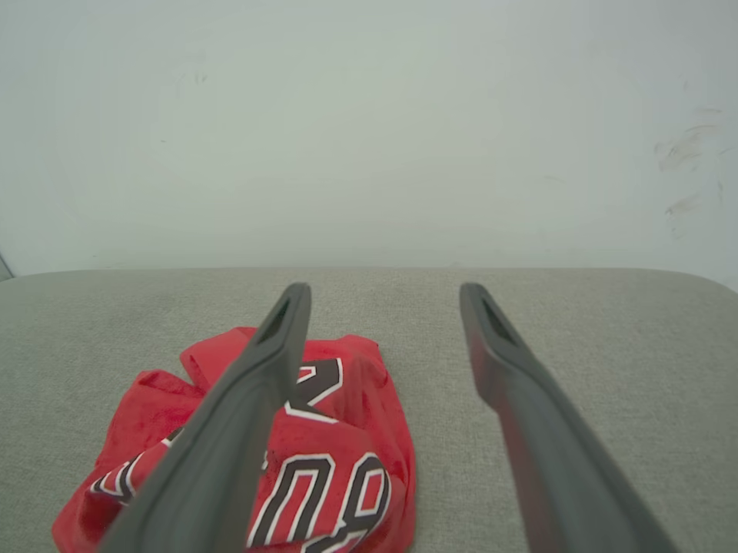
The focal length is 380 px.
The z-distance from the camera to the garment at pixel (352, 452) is 19.2 cm.
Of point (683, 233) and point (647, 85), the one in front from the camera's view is point (647, 85).
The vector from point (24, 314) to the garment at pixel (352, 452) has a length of 52.4 cm.
